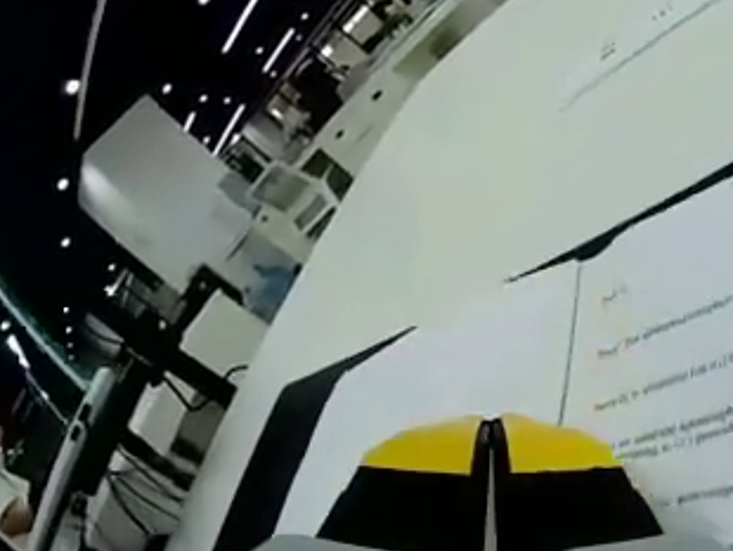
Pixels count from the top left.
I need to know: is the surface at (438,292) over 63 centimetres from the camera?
No.
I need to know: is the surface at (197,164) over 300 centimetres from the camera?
Yes.
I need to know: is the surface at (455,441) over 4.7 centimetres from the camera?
Yes.
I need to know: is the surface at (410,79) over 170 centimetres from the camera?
Yes.
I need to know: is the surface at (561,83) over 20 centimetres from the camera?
Yes.
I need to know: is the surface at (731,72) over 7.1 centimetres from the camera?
Yes.
